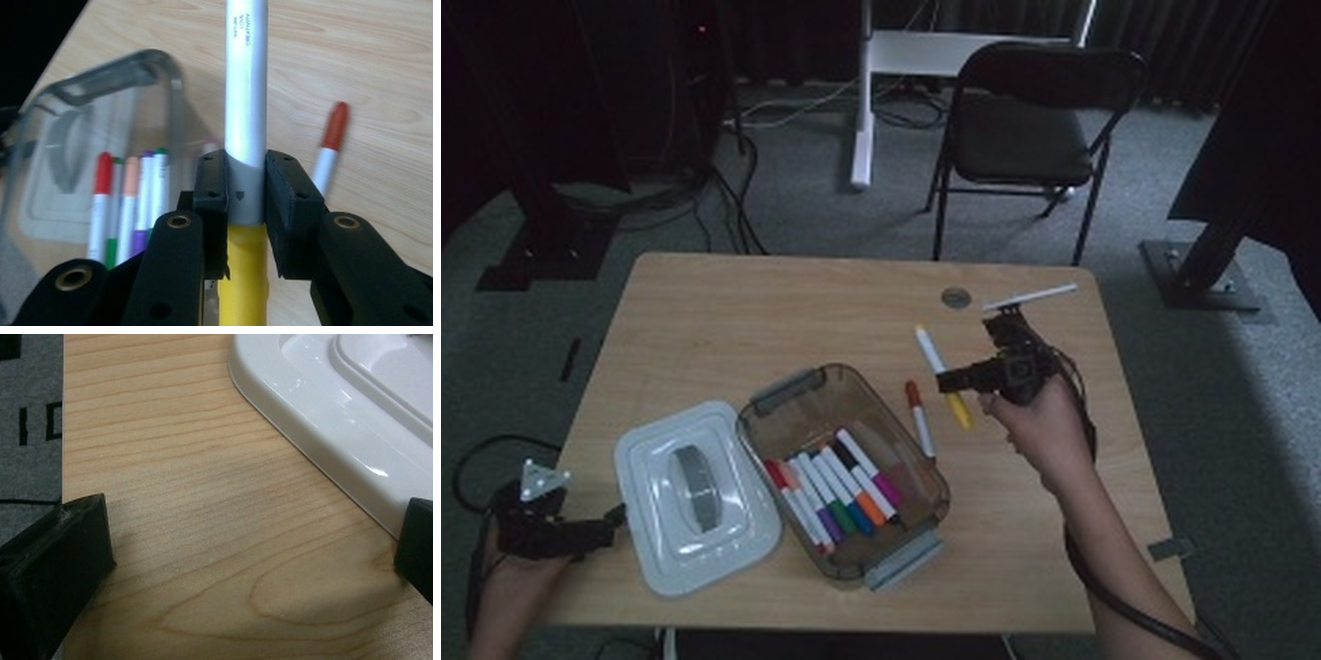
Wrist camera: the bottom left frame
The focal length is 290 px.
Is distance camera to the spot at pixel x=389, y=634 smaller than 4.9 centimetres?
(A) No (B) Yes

A

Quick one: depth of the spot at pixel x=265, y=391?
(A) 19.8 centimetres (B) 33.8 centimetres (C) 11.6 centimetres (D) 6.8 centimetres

C

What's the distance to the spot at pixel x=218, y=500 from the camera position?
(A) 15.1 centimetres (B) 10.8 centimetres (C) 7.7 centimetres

B

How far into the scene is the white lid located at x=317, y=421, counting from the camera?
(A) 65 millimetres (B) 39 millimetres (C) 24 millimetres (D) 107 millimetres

D

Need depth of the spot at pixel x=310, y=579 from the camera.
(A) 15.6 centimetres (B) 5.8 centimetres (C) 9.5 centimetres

C

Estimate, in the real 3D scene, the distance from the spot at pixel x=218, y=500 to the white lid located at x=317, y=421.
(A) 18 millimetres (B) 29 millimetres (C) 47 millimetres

C

